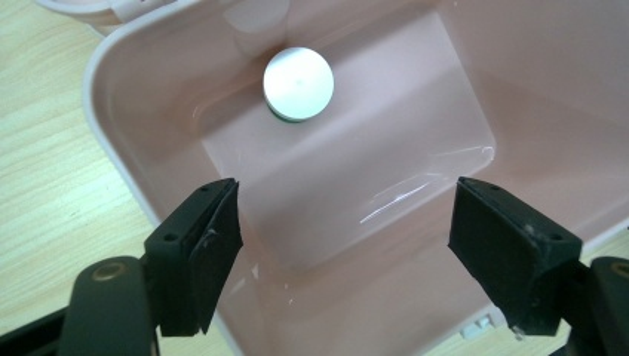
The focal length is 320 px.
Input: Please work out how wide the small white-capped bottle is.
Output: The estimated width of the small white-capped bottle is 3.9cm.
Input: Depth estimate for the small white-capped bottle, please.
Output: The small white-capped bottle has a depth from the camera of 18.1cm.
